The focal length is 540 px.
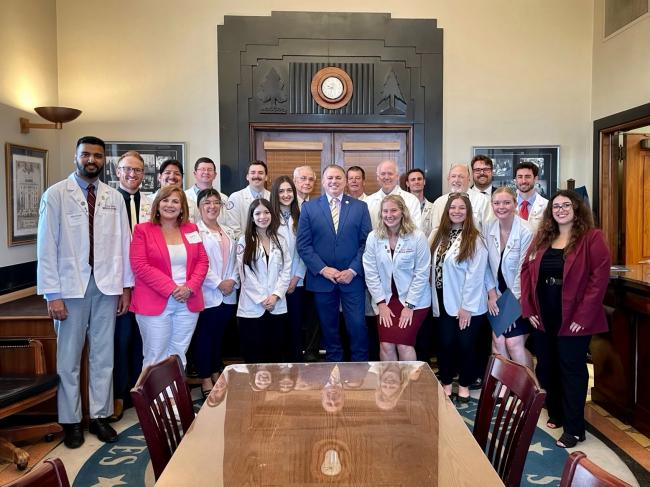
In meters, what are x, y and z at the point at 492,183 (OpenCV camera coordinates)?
(1.70, -0.61, 5.43)

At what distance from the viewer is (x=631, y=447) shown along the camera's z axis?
2.99 m

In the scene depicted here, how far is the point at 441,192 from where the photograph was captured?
17.7ft

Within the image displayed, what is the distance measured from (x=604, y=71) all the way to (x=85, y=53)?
504 centimetres

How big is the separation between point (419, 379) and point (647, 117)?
3911mm

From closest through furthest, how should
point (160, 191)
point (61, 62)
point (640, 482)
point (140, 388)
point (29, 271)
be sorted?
point (140, 388)
point (640, 482)
point (160, 191)
point (29, 271)
point (61, 62)

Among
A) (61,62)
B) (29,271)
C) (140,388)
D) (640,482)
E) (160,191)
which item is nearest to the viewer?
(140,388)

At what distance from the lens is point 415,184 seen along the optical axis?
15.1 feet

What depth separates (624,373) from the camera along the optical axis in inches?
130

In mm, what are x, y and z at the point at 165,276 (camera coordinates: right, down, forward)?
(-948, 196, 3186)

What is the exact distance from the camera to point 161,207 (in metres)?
3.22

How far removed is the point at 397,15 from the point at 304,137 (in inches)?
60.0

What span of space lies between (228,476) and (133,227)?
2622 millimetres

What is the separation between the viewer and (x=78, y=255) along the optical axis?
3029mm

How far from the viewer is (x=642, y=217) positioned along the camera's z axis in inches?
217

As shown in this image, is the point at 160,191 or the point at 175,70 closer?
the point at 160,191

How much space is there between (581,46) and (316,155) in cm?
290

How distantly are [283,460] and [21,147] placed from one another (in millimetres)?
3912

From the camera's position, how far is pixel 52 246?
9.70ft

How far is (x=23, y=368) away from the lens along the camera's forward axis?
124 inches

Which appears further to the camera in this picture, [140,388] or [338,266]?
[338,266]

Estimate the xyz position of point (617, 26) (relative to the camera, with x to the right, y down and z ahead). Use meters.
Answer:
(2.72, -2.02, 4.99)
